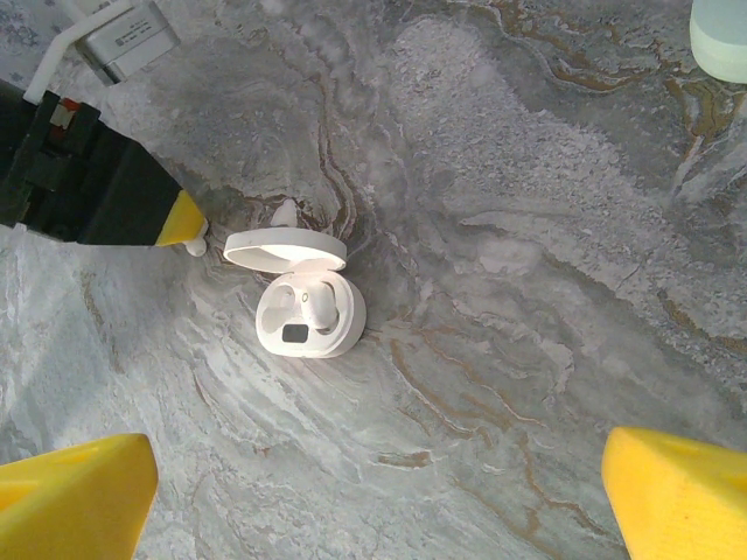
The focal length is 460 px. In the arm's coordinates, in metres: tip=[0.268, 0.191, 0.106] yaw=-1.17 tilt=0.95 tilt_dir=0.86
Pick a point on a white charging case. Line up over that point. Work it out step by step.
White charging case: at (309, 319)
Going straight down, the gripper lands at: (512, 453)
Gap right in the image ≈ -0.075 m
Gap up in the image ≈ 0.057 m
Image right, in the arm's axes = (cos(yaw), sin(yaw)) = (cos(-1.17), sin(-1.17)) = (0.390, -0.921)
Image up, in the arm's axes = (-sin(yaw), cos(yaw)) = (0.921, 0.390)
Move = gap right * image right + gap up * image up = -0.075 * (0.390, -0.921) + 0.057 * (0.921, 0.390) = (0.023, 0.091) m
Goal = tip + move = (0.268, 0.191) + (0.023, 0.091) = (0.291, 0.282) m
Distance to move = sqrt(0.023^2 + 0.091^2) = 0.094 m
Lined up before the move (within 0.02 m)? 0.094 >= 0.02, so no
